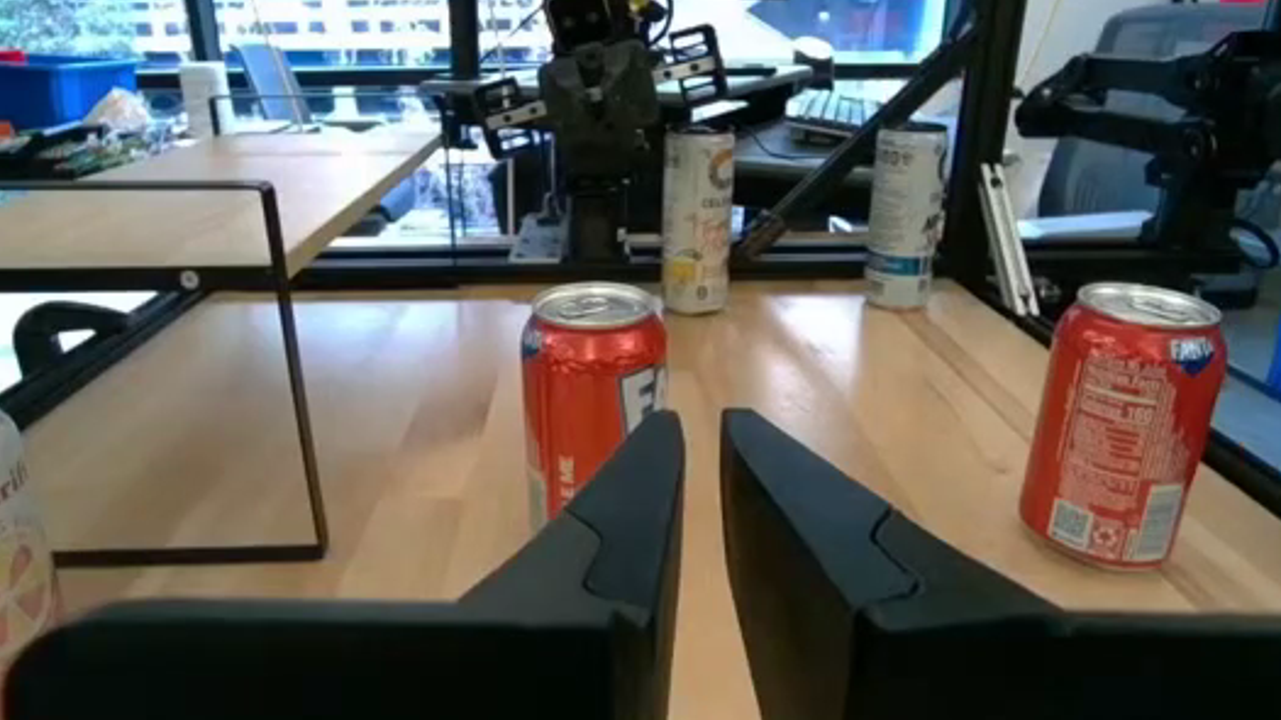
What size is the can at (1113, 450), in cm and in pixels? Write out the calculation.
Real size ≈ 12.7 cm
Opposite edges: (1083, 560), (1158, 289)
Apparent size = √((1158 − 1083)² + (560 − 289)²) = 281 px
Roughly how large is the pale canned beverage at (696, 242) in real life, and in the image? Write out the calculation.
Real size ≈ 15.5 cm
Opposite edges: (693, 314), (701, 128)
Apparent size = √((701 − 693)² + (314 − 128)²) = 186 px
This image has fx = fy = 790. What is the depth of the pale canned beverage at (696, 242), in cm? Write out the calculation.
Distance = focal length × real size / apparent size = 790 × 15.5 / 186 = 65.8 cm
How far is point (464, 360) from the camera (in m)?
0.591
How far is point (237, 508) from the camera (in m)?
0.410
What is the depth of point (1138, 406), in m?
0.329
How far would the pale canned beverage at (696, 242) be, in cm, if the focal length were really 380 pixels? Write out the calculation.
Distance = focal length × real size / apparent size = 380 × 15.5 / 186 = 31.7 cm
